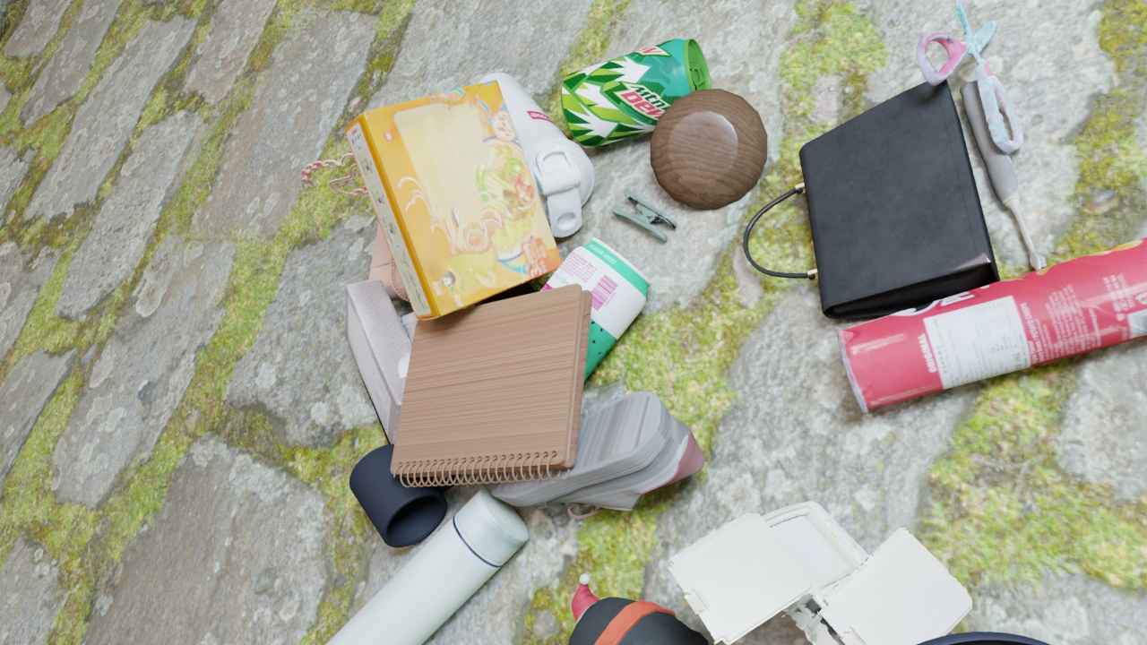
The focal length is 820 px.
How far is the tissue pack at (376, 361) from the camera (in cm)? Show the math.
Edges: (380, 281), (386, 438)
Real size across the view ≈ 17.1 cm
Size in pixels = √((386 − 380)² + (438 − 281)²) = 157 px
Depth = focal length × real size ÷ size in pixels = 820 × 17.1 ÷ 157 = 89.3 cm
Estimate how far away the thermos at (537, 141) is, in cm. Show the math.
Edges: (499, 72), (575, 233)
Real size across the view ≈ 19.8 cm
Size in pixels = √((575 − 499)² + (233 − 72)²) = 178 px
Depth = focal length × real size ÷ size in pixels = 820 × 19.8 ÷ 178 = 91.2 cm
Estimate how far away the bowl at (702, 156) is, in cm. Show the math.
Edges: (708, 89), (708, 210)
Real size across the view ≈ 11.7 cm
Size in pixels = 210 − 89 = 121 px
Depth = focal length × real size ÷ size in pixels = 820 × 11.7 ÷ 121 = 79.3 cm
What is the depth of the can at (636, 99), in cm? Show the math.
Edges: (564, 118), (708, 68)
Real size across the view ≈ 16.1 cm
Size in pixels = √((708 − 564)² + (118 − 68)²) = 152 px
Depth = focal length × real size ÷ size in pixels = 820 × 16.1 ÷ 152 = 86.9 cm
